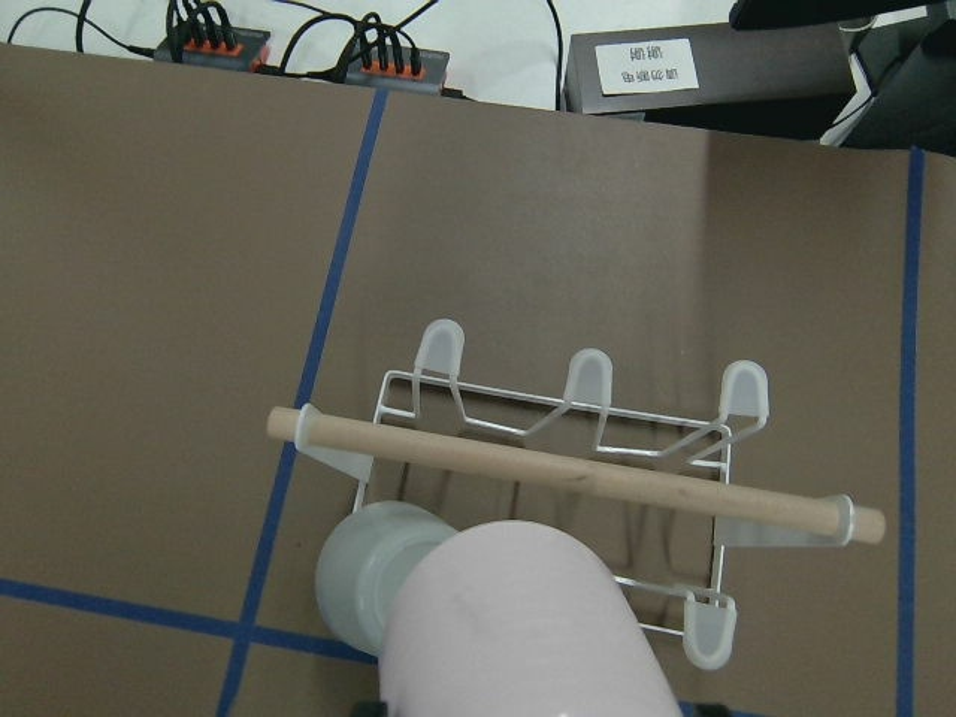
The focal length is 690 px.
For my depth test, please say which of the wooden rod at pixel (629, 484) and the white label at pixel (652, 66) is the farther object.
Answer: the white label
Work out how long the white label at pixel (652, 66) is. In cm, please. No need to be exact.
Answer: approximately 8 centimeters
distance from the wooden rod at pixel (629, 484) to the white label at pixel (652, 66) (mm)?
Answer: approximately 427 millimeters
